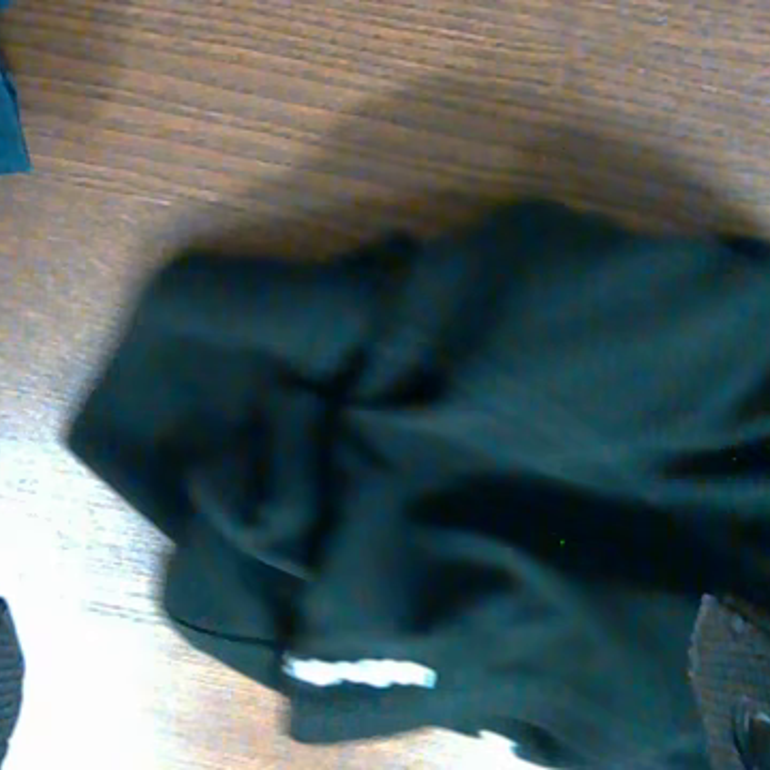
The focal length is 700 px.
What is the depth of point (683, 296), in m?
0.197
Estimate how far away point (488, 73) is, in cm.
20.0
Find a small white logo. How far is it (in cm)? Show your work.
Position in the image: (319, 672)
Edges: (283, 669), (434, 676)
Apparent size = sqrt((434 - 283)^2 + (676 - 669)^2) = 151 px
Real size: about 5.5 cm
Depth = focal length * real size / apparent size = 700 * 5.5 / 151 = 25.5 cm
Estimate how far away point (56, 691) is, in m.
0.290
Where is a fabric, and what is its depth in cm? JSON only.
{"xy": [510, 430], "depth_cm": 21.3}
